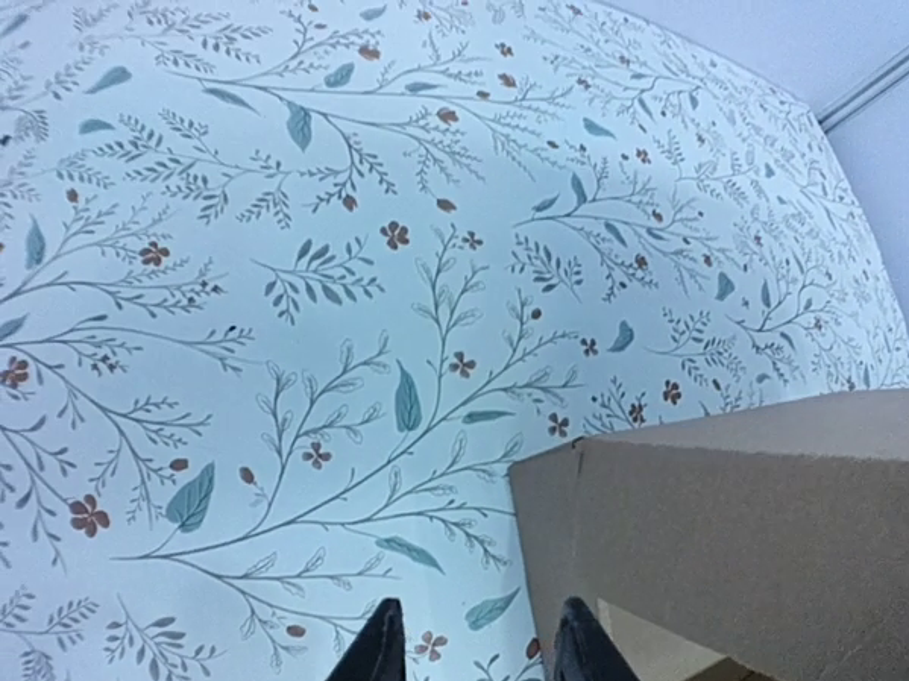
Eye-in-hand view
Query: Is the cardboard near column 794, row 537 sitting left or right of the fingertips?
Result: Right
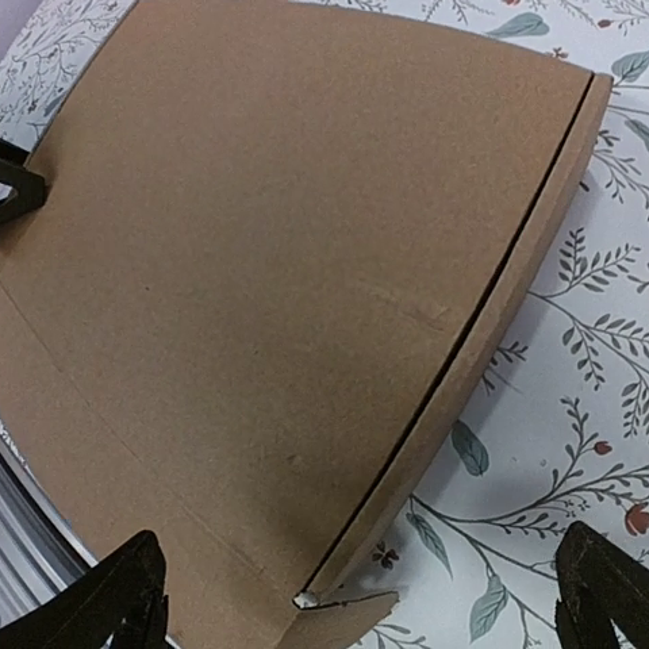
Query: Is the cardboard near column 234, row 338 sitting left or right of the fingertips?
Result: Left
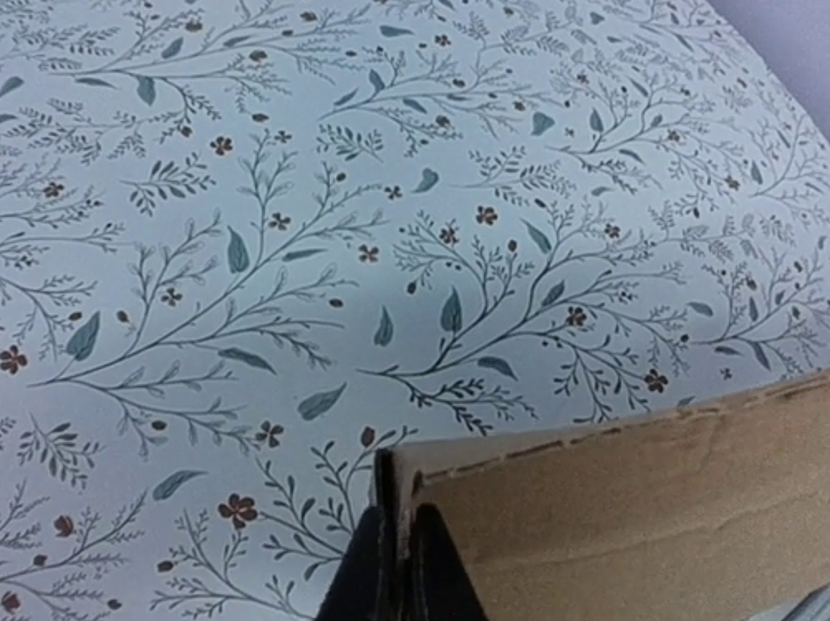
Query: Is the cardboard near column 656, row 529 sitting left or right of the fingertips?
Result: Right
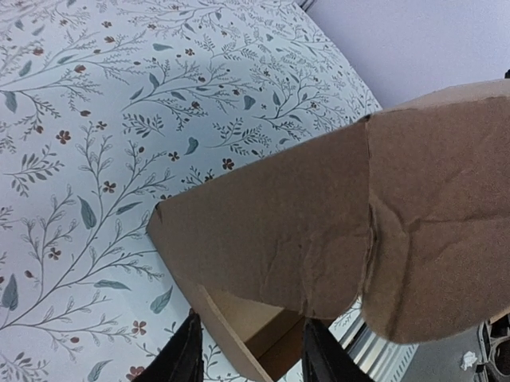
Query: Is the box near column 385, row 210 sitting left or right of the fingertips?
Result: Right
